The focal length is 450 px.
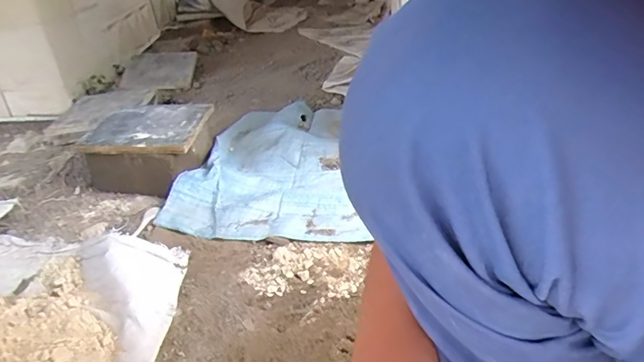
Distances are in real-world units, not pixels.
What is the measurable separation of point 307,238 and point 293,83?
0.89 metres

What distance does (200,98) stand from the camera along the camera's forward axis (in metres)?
1.54

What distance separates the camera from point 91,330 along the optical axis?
2.094 ft

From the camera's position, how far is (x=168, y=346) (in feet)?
2.07

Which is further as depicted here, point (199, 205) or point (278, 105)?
point (278, 105)

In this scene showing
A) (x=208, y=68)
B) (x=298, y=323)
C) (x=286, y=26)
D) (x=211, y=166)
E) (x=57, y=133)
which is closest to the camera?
(x=298, y=323)

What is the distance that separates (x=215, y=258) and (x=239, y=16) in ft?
7.43

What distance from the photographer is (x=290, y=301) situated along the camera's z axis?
2.294 ft

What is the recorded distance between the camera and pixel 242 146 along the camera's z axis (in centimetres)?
112.1

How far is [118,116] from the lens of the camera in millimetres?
1003

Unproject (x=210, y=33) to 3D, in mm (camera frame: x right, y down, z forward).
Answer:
(-567, -750, 2286)

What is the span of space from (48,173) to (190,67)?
2.848 ft

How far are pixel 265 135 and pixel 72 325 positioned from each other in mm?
653

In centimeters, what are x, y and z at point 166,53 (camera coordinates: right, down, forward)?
(-62.5, -51.1, 180.2)

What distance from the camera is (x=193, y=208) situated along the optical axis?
2.933 ft

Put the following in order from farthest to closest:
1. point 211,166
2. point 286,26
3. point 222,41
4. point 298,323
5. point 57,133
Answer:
point 286,26, point 222,41, point 57,133, point 211,166, point 298,323

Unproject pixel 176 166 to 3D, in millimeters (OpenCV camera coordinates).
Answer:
(-310, -30, 956)

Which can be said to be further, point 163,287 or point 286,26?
point 286,26

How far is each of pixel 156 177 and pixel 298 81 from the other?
0.79 m

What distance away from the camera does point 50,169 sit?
103.7 centimetres

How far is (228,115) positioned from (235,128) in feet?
0.64

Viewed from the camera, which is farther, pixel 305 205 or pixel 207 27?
pixel 207 27

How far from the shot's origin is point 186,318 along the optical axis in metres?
0.68
